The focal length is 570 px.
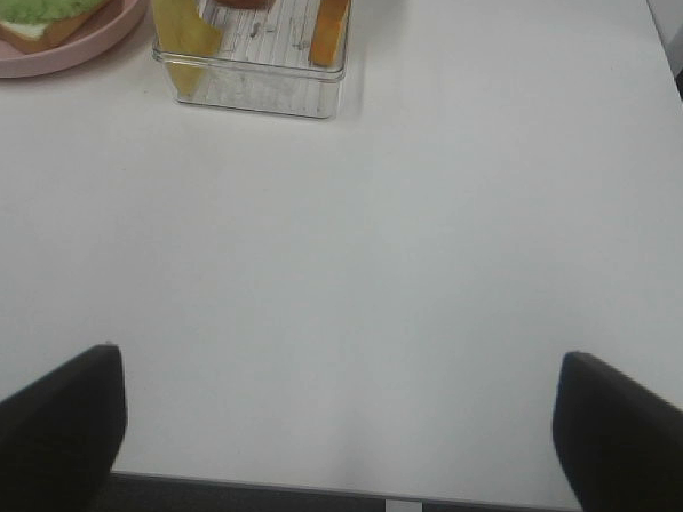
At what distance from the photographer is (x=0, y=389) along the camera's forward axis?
1.032ft

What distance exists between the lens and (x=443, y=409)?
0.326m

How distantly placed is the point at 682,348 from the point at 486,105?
0.717 feet

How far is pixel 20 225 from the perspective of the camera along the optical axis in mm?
364

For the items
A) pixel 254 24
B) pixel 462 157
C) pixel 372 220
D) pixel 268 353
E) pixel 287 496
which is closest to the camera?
pixel 287 496

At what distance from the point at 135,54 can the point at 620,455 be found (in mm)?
447

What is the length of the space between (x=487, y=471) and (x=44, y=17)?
16.86 inches

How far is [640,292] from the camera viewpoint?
0.373 m

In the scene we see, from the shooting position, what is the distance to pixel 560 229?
0.393m

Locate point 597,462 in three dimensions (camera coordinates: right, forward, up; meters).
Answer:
(0.047, 0.106, -0.038)

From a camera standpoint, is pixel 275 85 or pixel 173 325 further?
pixel 275 85

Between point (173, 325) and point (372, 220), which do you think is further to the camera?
point (372, 220)

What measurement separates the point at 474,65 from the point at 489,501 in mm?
329

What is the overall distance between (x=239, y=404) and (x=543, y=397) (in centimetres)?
17.4

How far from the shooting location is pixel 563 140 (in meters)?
0.434

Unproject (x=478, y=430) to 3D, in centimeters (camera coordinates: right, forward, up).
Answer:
(7.7, 32.2, -9.7)

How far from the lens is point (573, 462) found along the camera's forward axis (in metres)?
0.115

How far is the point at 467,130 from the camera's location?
43.2cm

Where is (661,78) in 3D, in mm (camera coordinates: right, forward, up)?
(267, 477, 149)

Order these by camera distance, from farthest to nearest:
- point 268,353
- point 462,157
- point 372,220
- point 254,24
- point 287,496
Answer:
point 254,24, point 462,157, point 372,220, point 268,353, point 287,496

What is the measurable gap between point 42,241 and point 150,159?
8.7 cm

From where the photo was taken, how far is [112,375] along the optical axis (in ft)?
0.369

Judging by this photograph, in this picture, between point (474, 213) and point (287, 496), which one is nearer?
point (287, 496)
